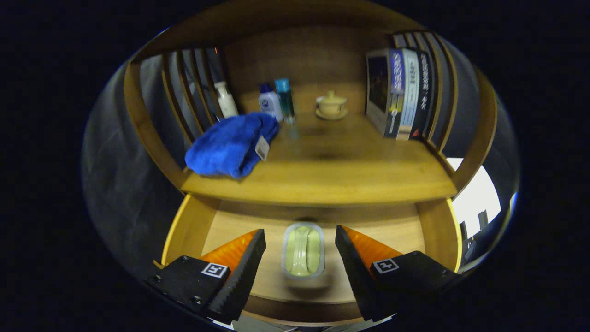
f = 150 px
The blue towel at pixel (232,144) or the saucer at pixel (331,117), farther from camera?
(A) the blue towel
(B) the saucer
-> B
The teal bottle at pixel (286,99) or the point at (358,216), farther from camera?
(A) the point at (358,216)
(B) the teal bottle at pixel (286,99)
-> B
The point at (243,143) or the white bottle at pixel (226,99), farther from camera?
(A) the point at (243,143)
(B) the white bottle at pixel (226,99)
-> B
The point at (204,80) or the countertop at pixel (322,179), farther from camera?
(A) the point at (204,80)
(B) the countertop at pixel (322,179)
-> A
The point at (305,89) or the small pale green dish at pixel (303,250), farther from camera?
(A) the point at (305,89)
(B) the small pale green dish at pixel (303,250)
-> A
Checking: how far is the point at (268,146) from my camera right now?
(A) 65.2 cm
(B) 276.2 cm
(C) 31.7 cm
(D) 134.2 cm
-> C
